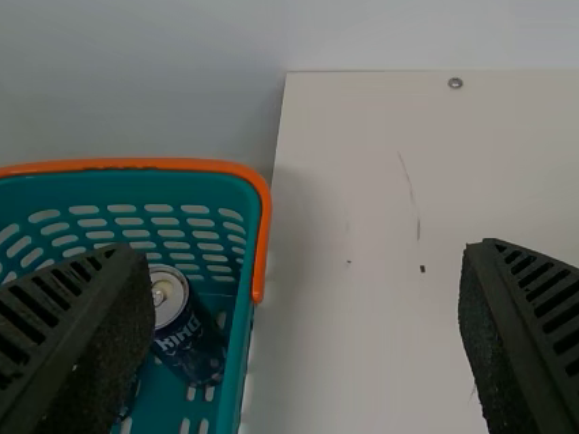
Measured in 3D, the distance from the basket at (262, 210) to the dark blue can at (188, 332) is 12 cm.
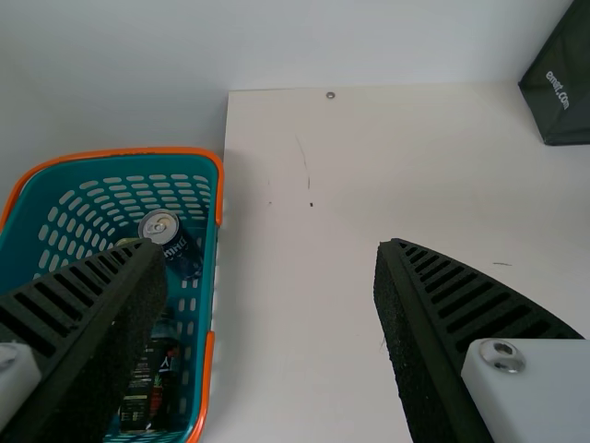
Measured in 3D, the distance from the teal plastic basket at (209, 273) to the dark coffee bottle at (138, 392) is 21 cm.
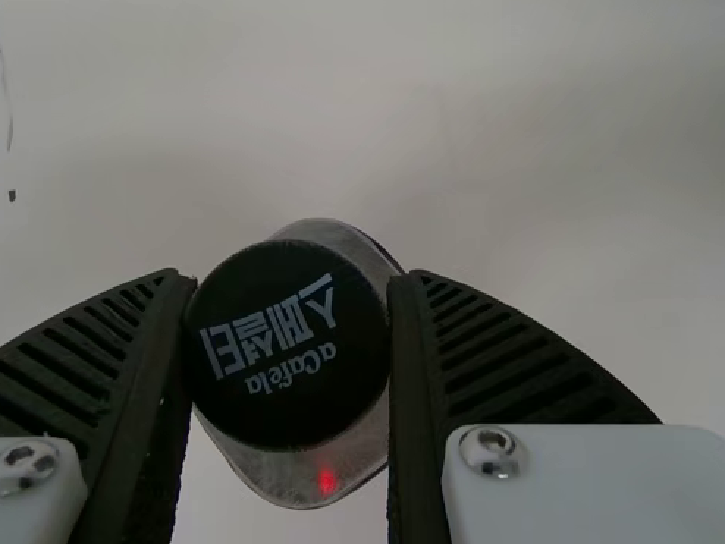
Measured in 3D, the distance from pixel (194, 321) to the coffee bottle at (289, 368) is 2 cm.
